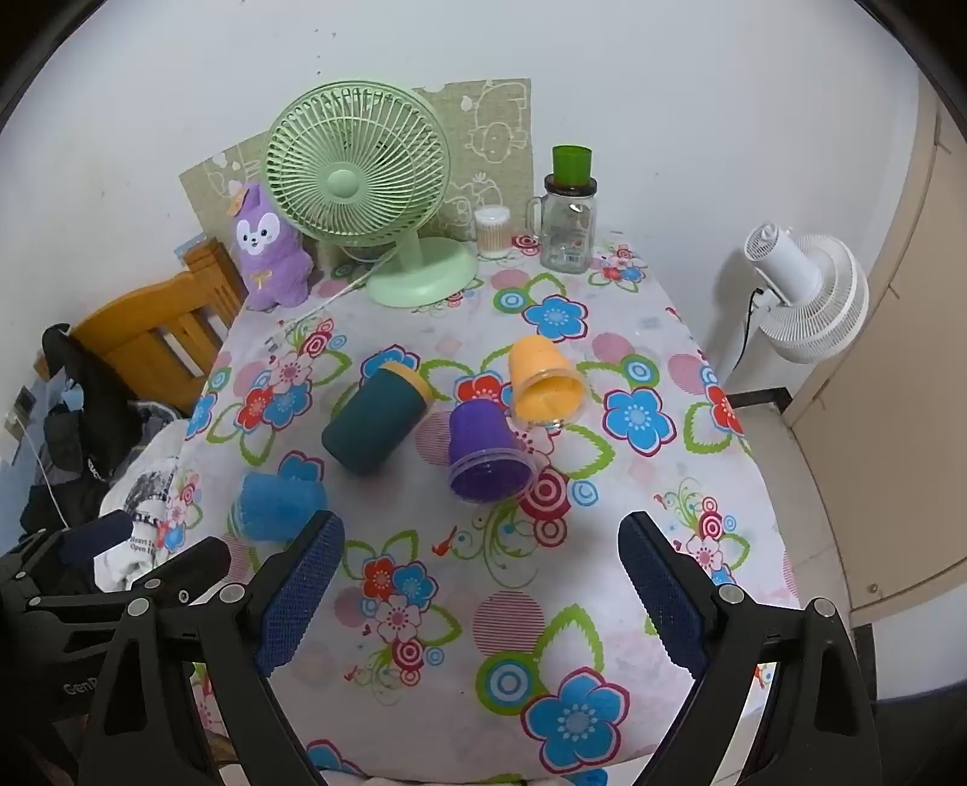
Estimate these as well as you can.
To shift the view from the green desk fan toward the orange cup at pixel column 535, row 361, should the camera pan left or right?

Right.

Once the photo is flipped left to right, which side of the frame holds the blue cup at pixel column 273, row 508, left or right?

Right.

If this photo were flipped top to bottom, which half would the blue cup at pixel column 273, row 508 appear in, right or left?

Left.

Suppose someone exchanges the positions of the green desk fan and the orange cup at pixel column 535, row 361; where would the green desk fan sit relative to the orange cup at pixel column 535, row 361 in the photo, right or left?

Right.

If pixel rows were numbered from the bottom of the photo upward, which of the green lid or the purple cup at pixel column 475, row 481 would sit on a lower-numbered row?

The purple cup.

